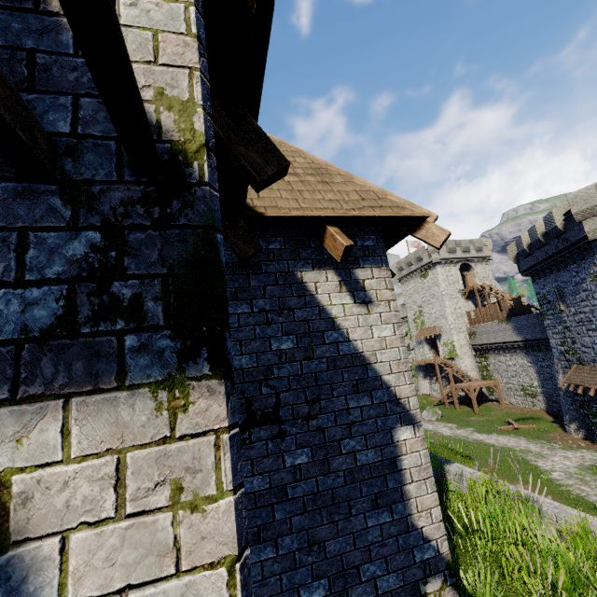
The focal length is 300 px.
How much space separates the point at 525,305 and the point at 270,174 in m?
42.0

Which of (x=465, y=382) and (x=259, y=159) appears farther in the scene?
(x=465, y=382)

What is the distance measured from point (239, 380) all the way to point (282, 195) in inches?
109

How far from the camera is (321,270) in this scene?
15.1 feet

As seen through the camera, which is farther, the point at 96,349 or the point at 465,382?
the point at 465,382

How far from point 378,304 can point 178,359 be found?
159 inches

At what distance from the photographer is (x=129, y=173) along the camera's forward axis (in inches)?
44.4

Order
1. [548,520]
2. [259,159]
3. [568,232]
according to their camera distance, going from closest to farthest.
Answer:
[259,159], [548,520], [568,232]

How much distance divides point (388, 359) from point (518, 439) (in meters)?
29.3

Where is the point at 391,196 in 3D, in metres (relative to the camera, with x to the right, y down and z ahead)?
(1.55, -1.70, 4.97)

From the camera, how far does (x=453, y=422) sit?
33125 mm

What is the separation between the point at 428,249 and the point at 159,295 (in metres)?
48.2

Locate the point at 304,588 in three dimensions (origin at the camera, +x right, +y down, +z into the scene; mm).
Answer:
(73, 3476, 3582)

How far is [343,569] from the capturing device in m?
3.73

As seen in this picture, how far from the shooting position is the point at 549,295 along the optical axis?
82.7 feet

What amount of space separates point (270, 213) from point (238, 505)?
3.52 meters

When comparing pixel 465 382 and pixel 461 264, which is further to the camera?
pixel 461 264

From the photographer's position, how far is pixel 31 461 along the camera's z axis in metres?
0.86

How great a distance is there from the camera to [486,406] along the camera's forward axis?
36469 mm

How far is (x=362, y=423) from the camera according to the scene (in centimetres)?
421

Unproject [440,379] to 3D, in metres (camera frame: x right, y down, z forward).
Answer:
(20.40, 11.57, 42.81)

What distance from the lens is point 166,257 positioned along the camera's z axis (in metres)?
1.09

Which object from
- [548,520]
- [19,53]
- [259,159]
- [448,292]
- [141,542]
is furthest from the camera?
[448,292]
